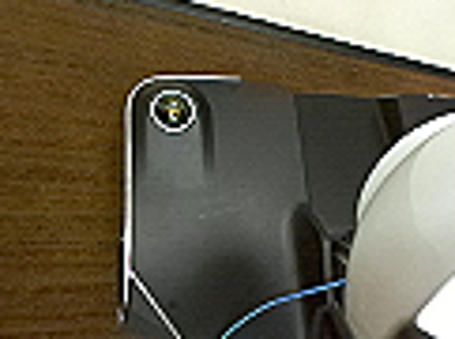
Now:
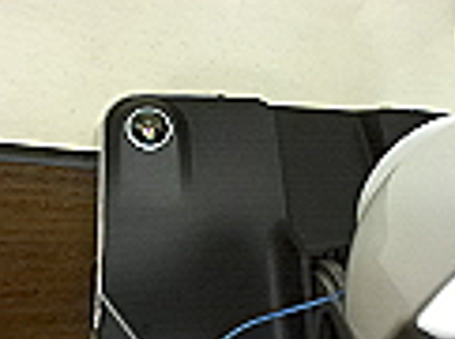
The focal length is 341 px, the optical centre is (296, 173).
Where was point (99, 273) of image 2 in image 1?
[127, 250]
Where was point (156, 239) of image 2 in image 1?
[180, 219]
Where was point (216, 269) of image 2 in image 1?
[238, 249]
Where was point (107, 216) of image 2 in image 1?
[133, 196]
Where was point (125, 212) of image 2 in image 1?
[151, 193]
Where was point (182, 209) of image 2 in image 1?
[205, 190]
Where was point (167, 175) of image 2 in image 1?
[190, 157]
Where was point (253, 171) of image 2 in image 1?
[274, 154]
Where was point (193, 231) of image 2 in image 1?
[216, 212]
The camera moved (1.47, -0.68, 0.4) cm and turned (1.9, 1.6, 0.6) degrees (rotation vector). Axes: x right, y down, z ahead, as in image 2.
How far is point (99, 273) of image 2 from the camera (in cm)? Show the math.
In image 1: (127, 250)
Lens distortion: small
With the camera's turn undone = (127, 250) rotated by (-1.9, -1.6, -0.6) degrees = (114, 265)
Shift in x = 114 - 99 = 15 px
Pixels from centre = 114 - 296 = -182 px
Depth = (focal length * move right - pixels from centre * move ahead) / shift = (341 * 1.47 - (-182) * 0.4) / 15 = (501.27 - (-72.8)) / 15 = 574.07 / 15 = 38.3 cm
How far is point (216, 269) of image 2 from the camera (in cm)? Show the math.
In image 1: (238, 249)
Lens distortion: small
With the camera's turn undone = (238, 249) rotated by (-1.9, -1.6, -0.6) degrees = (229, 262)
Shift in x = 229 - 216 = 13 px
Pixels from centre = 229 - 296 = -67 px
Depth = (focal length * move right - pixels from centre * move ahead) / shift = (341 * 1.47 - (-67) * 0.4) / 13 = (501.27 - (-26.8)) / 13 = 528.07 / 13 = 40.6 cm
